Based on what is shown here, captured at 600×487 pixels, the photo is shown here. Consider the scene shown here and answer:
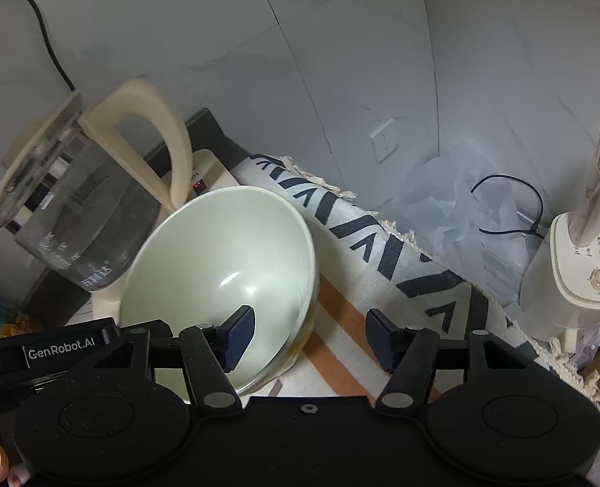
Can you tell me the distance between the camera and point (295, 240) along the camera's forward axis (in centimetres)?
18.9

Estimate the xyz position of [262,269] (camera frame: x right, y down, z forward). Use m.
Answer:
(-0.029, 0.020, 0.235)

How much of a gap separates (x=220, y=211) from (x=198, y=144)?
0.764ft

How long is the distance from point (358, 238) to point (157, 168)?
30.6 centimetres

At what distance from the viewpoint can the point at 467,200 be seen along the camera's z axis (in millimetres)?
723

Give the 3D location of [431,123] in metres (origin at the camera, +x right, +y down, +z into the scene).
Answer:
(0.373, -0.342, 0.759)

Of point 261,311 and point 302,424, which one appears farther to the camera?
point 261,311

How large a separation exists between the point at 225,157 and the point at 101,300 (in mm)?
239

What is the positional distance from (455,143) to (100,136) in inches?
34.42

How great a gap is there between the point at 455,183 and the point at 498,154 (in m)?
0.152

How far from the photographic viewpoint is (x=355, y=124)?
601 mm

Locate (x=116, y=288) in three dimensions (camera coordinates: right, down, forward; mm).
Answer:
(-179, 44, 255)

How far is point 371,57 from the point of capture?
514 mm

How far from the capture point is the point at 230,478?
0.120 ft

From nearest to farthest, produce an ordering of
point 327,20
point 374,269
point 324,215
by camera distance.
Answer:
point 374,269, point 324,215, point 327,20

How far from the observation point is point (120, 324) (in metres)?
0.185

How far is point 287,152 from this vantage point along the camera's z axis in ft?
1.775

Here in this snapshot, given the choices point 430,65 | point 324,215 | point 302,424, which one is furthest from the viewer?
point 430,65

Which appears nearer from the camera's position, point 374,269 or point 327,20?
point 374,269

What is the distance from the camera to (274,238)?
0.213m

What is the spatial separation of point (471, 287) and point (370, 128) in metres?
0.537

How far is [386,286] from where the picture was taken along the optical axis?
0.671ft

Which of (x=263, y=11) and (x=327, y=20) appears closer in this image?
(x=263, y=11)
